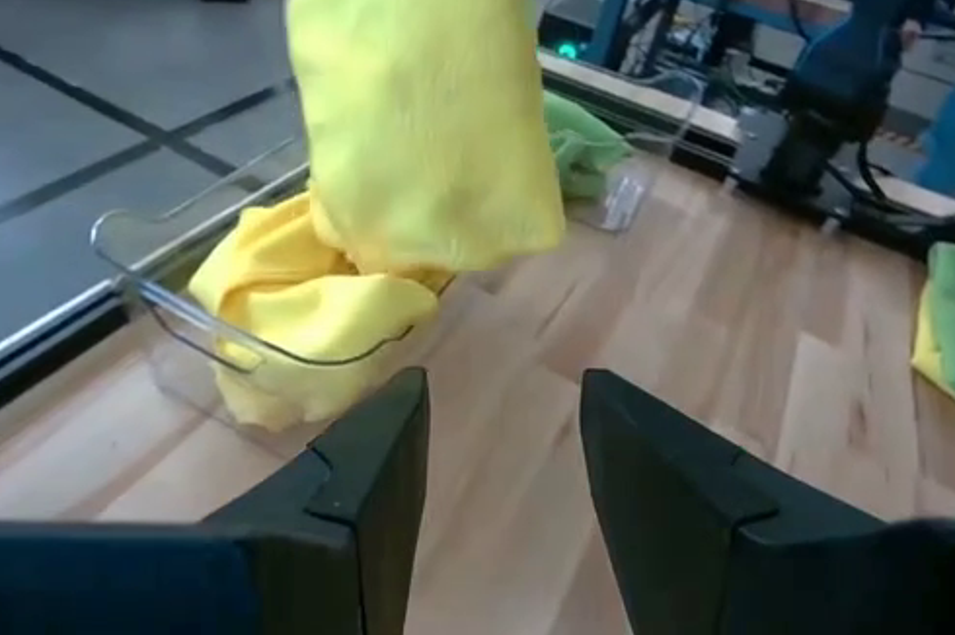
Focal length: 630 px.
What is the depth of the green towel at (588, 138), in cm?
59.6
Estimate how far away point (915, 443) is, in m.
0.451
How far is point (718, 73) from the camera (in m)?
2.823
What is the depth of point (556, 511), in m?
0.367
